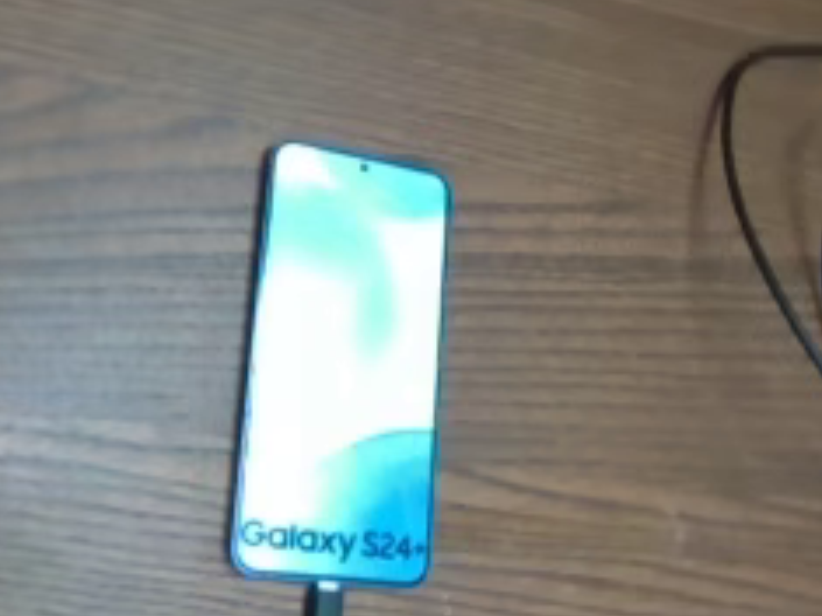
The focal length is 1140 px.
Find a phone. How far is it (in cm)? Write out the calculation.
Location: (351, 257)
Endpoints: (329, 578), (354, 155)
Size in the image = √((354 - 329)² + (578 - 155)²) = 424 px
Real size ≈ 15.6 cm
Distance from the camera = focal length · real size / size in the image = 1140 · 15.6 / 424 = 41.9 cm
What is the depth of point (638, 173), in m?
0.50
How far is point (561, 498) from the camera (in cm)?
44.9
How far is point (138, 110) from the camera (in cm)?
41.9
